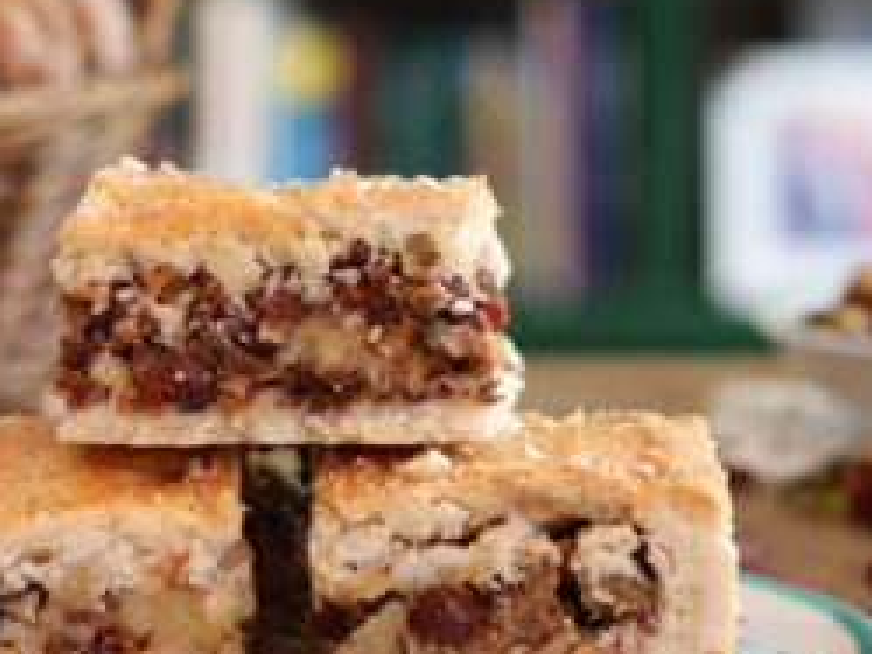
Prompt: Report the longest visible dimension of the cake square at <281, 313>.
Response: 6.9cm

